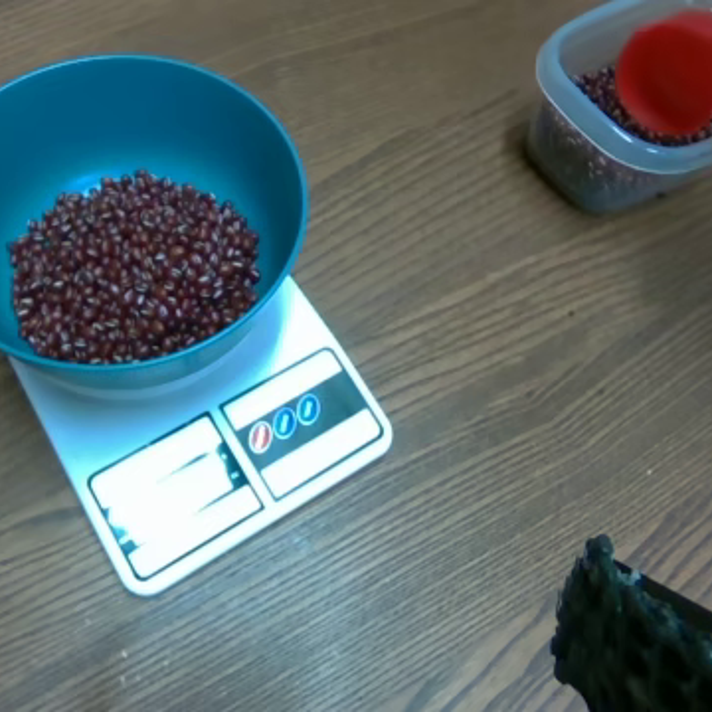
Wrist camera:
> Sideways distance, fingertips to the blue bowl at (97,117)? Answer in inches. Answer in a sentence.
Relative to the jaws, the side-to-side position of the blue bowl at (97,117) is 3 in to the left.
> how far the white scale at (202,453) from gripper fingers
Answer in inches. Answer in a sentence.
From the end effector fingertips to the white scale at (202,453) it is 9 in.
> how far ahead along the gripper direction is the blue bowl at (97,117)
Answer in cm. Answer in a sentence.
The fingertips would draw even with the blue bowl at (97,117) after a forward move of 28 cm.
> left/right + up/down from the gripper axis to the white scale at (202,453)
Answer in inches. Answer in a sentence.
The alignment correction needed for the white scale at (202,453) in the gripper's frame is 1 in to the left and 4 in down.
